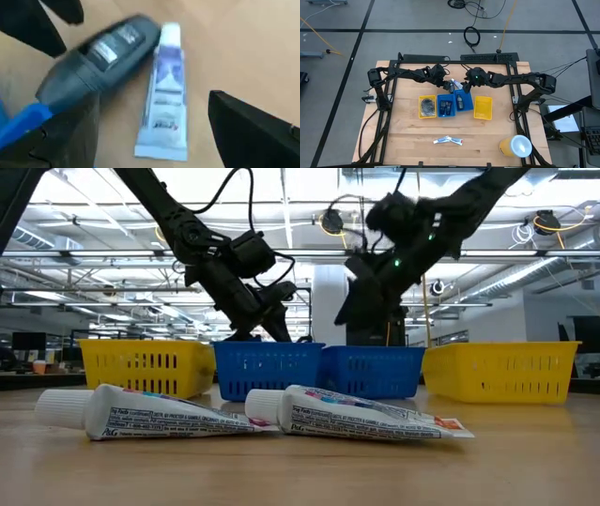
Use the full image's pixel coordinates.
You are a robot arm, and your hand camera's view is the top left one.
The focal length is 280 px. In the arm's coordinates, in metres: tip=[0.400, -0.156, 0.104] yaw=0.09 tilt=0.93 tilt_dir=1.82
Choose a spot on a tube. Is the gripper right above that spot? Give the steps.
Tube: pixel (164, 92)
Where the gripper would land: (172, 157)
Gap right in the image ≈ -0.001 m
Gap up in the image ≈ 0.042 m
Image right, in the arm's axes = (cos(yaw), sin(yaw)) = (cos(0.09), sin(0.09)) = (0.996, 0.090)
Image up, in the arm's axes = (-sin(yaw), cos(yaw)) = (-0.090, 0.996)
Move = gap right × image right + gap up × image up = -0.001 × (0.996, 0.090) + 0.042 × (-0.090, 0.996) = (-0.005, 0.042) m
Goal = tip + move = (0.400, -0.156) + (-0.005, 0.042) = (0.395, -0.114) m
Distance to move = √((-0.005)² + 0.042²) = 0.042 m
Lined up (within 0.02 m)? 0.042 ≥ 0.02, so no
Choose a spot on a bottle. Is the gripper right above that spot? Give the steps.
Bottle: pixel (99, 62)
Where the gripper would land: (172, 157)
Gap right in the image ≈ -0.043 m
Gap up in the image ≈ 0.058 m
Image right, in the arm's axes = (cos(yaw), sin(yaw)) = (cos(0.09), sin(0.09)) = (0.996, 0.090)
Image up, in the arm's axes = (-sin(yaw), cos(yaw)) = (-0.090, 0.996)
Move = gap right × image right + gap up × image up = -0.043 × (0.996, 0.090) + 0.058 × (-0.090, 0.996) = (-0.048, 0.054) m
Goal = tip + move = (0.400, -0.156) + (-0.048, 0.054) = (0.352, -0.102) m
Distance to move = √((-0.048)² + 0.054²) = 0.072 m
Lined up (within 0.02 m)? 0.072 ≥ 0.02, so no
